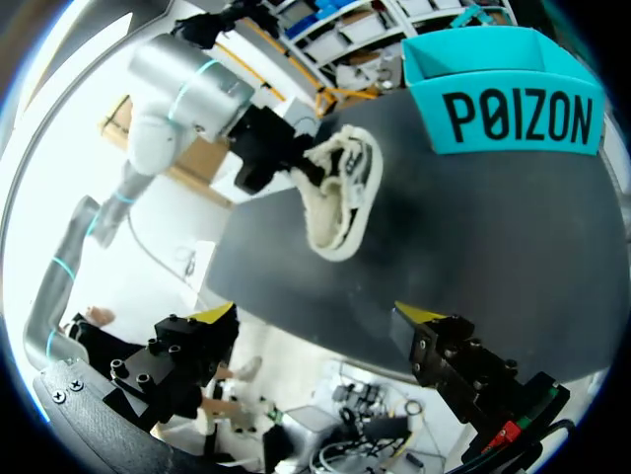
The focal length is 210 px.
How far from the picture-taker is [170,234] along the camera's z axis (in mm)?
1290

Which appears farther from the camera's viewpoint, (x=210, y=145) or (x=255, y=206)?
(x=210, y=145)

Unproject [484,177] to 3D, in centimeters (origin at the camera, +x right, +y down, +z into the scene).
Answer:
(27.5, -9.2, 24.8)

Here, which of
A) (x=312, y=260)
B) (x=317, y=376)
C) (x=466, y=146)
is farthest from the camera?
(x=317, y=376)

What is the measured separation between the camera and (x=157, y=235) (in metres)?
1.21

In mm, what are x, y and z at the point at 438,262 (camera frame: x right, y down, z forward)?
(175, 40, 260)

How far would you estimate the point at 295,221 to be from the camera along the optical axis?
51.3 cm

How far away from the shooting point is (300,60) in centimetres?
187.0

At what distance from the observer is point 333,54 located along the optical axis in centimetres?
169.3

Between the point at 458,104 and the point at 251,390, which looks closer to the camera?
the point at 458,104

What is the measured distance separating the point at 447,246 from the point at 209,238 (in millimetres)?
1639

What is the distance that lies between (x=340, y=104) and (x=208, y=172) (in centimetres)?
174.4

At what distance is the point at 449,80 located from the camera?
18.3 cm

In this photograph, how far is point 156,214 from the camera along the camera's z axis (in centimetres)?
120.3

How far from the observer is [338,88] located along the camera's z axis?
2.16 metres

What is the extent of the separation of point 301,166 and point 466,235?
0.27 m

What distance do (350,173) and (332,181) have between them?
50 millimetres
